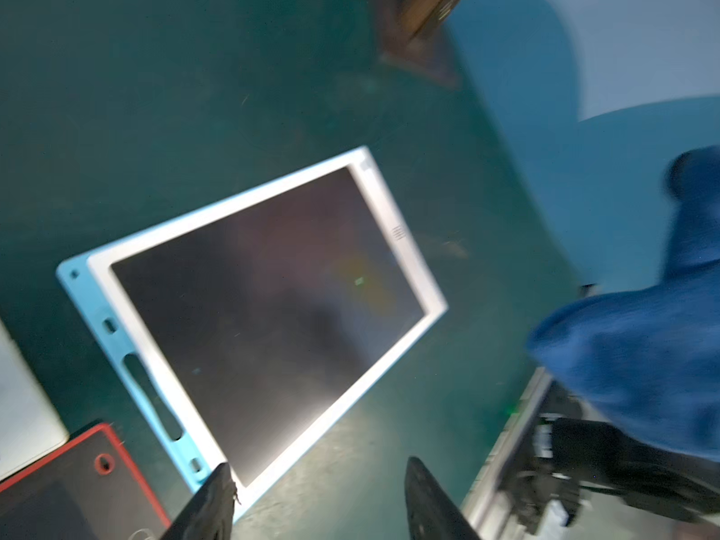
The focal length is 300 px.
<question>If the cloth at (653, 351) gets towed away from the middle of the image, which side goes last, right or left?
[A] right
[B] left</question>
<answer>[B] left</answer>
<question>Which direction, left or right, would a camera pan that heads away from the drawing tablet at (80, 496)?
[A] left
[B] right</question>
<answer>[B] right</answer>
